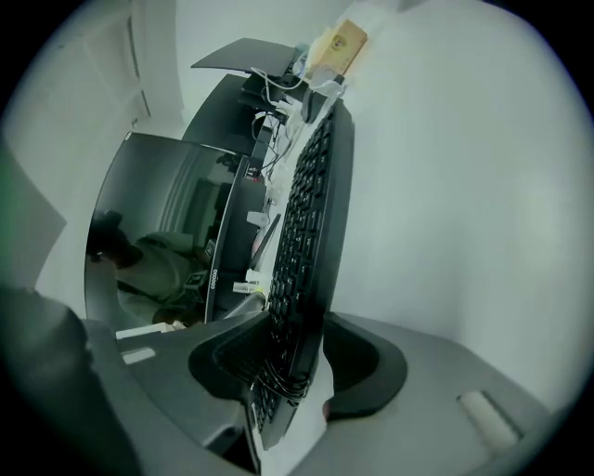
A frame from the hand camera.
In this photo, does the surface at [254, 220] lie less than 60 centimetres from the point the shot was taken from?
Yes
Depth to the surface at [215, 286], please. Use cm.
28.1 centimetres
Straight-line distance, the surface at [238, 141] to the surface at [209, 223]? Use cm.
55.6 centimetres
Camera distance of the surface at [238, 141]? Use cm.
58.9 centimetres
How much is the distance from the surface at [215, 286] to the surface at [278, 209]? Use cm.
22.6 centimetres
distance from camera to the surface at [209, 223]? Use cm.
28.4 centimetres
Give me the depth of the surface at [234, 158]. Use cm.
31.3 centimetres
